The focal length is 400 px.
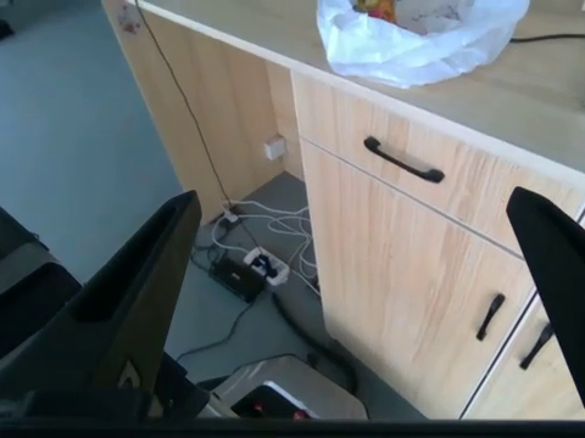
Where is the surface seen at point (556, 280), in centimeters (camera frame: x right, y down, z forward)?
(6.6, 1.5, 9.3)

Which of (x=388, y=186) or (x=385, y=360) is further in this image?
(x=385, y=360)

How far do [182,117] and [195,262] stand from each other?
1.732 feet

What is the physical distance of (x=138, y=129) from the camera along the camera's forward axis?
210.6cm

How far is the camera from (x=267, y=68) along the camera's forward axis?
4.726 ft

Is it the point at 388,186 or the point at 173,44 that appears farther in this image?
the point at 173,44

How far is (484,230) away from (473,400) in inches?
17.43

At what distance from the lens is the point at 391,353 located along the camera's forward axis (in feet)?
2.880

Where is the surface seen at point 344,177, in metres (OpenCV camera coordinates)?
(0.079, -0.062, 0.591)

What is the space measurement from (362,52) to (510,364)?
474 millimetres

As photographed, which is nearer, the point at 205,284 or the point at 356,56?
the point at 356,56

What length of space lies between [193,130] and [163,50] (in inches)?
11.03

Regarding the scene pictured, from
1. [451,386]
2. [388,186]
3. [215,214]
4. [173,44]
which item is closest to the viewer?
[388,186]

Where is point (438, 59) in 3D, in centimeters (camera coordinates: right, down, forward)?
(14.8, -16.2, 38.9)

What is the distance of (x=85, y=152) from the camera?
2.051 metres

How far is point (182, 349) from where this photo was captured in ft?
4.322

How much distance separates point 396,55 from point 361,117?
101mm

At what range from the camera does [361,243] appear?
68.0 cm

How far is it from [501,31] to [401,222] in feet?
0.851

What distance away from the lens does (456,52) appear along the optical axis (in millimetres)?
394

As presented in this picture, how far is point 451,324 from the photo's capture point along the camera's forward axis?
23.80 inches

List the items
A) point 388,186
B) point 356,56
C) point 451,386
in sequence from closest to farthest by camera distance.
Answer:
point 356,56 < point 388,186 < point 451,386

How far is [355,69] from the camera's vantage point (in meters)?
0.421
